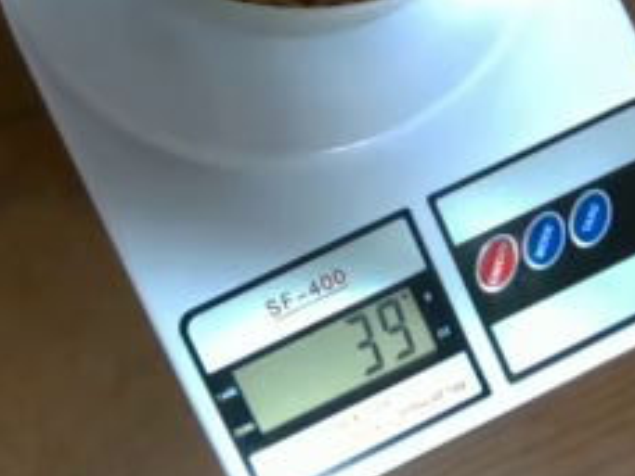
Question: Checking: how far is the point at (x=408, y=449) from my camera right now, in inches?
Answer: 9.4 in

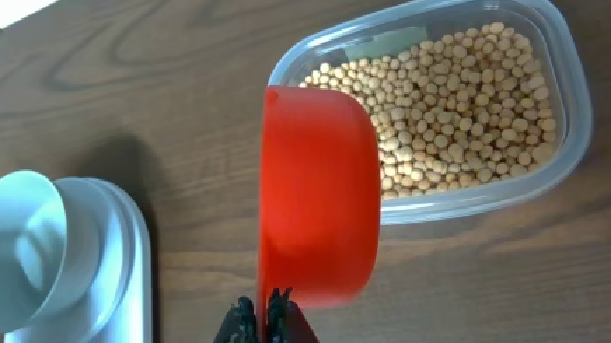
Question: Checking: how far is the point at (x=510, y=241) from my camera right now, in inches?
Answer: 11.1 in

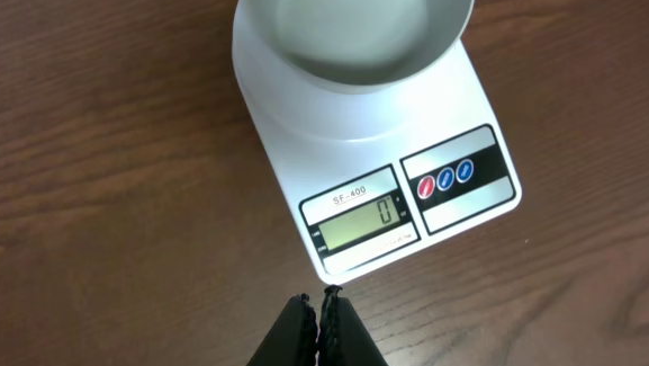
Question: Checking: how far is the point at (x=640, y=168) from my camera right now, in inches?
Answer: 10.7 in

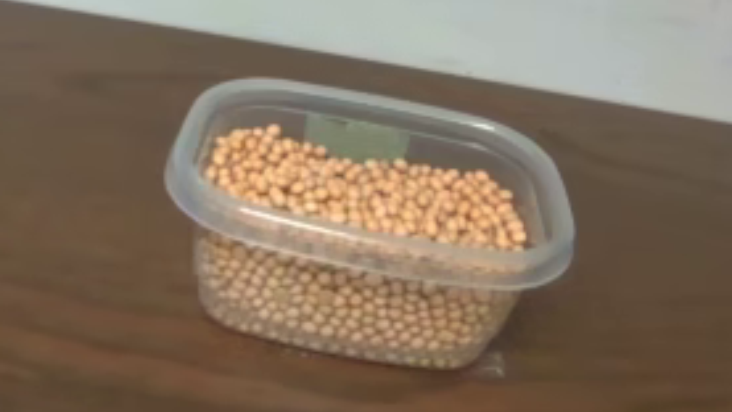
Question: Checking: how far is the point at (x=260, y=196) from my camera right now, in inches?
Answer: 13.6 in

